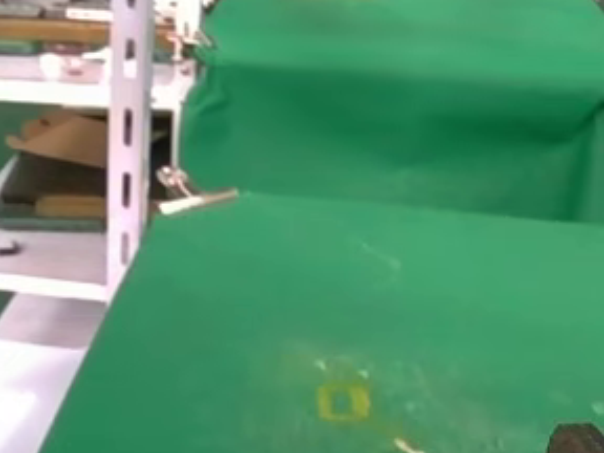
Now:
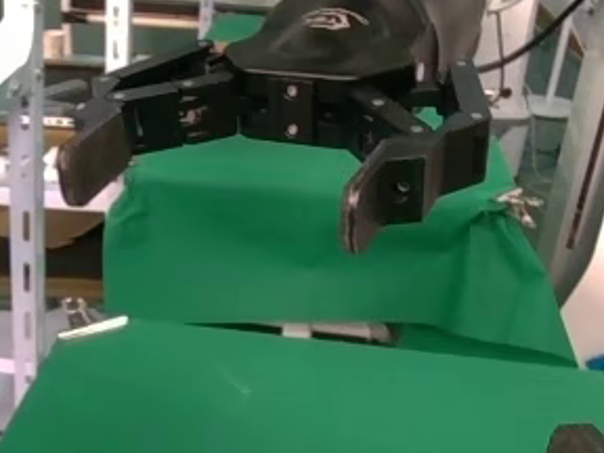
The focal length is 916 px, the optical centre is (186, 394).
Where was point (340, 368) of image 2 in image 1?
[505, 241]
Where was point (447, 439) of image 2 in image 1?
out of view
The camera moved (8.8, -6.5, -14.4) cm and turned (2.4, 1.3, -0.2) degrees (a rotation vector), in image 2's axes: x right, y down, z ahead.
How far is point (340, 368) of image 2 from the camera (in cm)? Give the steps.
Match in image 1: (505, 241)
Lens distortion: small
Without the rotation = (505, 241) rotated by (-2.4, -1.3, 0.2) degrees = (480, 282)
Parallax in x = 480 - 340 = 140 px
Pixels from centre = 480 - 186 = 294 px
Depth = (focal length * move right - pixels from centre * move ahead) / parallax = (916 * 8.8 - 294 * (-14.4)) / 140 = (8060.8 - (-4233.6)) / 140 = 12294.4 / 140 = 87.8 cm
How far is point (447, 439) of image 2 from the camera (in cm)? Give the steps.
Match in image 1: out of view, so can't triangulate
Depth by eye ≈ 79.3 cm
